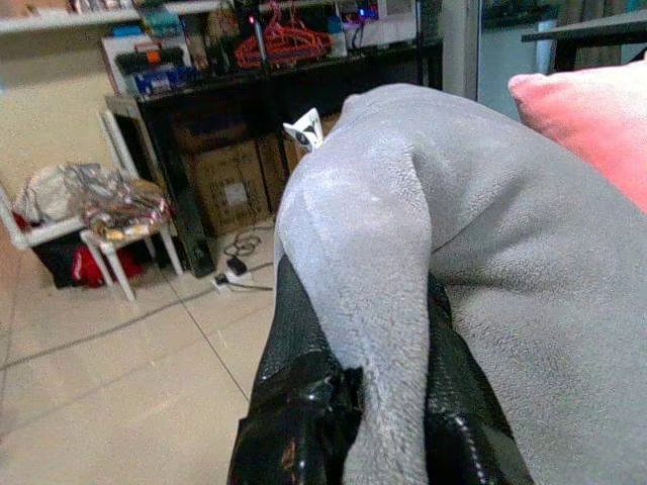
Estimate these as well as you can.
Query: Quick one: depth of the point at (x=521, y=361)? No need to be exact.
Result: around 9cm
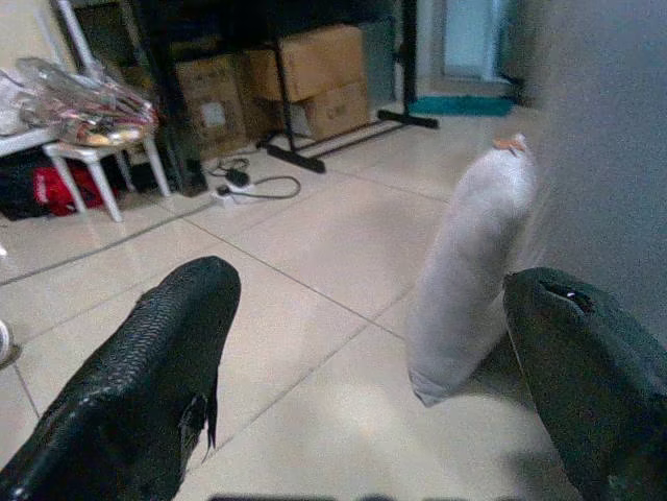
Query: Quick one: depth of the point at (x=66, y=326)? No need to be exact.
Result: around 95cm
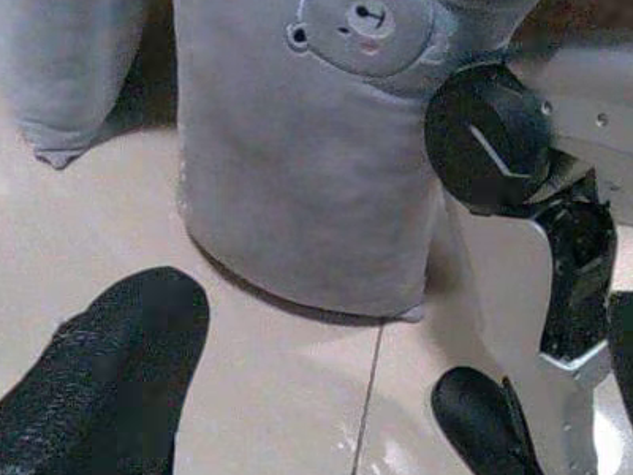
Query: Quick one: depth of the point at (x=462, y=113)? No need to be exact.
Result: around 36cm
